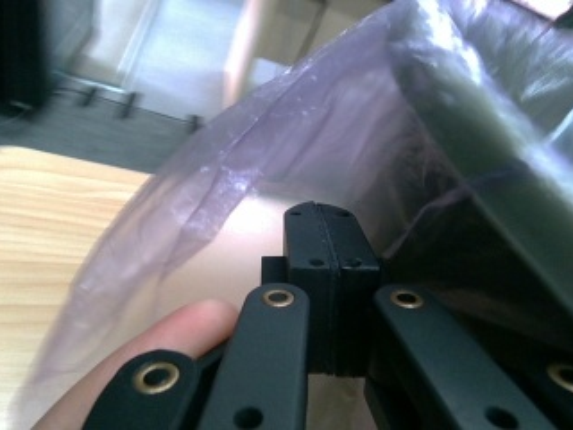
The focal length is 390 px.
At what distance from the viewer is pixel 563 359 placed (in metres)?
0.061

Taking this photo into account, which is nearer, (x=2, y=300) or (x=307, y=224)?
(x=307, y=224)

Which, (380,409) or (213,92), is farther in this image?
(213,92)

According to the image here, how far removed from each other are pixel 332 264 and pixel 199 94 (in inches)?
69.82

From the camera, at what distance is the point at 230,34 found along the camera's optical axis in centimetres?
225.3

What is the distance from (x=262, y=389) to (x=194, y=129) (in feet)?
5.085

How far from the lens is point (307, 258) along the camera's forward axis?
0.084m

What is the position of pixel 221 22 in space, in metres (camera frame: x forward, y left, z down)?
(2.350, 0.398, -1.171)

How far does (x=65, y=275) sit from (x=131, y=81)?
1.565m

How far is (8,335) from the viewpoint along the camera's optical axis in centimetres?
19.5

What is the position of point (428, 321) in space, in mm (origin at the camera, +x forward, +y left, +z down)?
(65, -24, 18)

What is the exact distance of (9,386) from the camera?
0.595 ft

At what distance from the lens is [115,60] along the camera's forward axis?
5.411 ft

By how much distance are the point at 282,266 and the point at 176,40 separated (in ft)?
7.192

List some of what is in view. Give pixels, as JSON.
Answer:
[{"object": "clear plastic bag", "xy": [199, 180]}]

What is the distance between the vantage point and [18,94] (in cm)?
111.5

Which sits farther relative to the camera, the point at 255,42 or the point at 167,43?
the point at 167,43

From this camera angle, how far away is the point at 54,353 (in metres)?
0.197
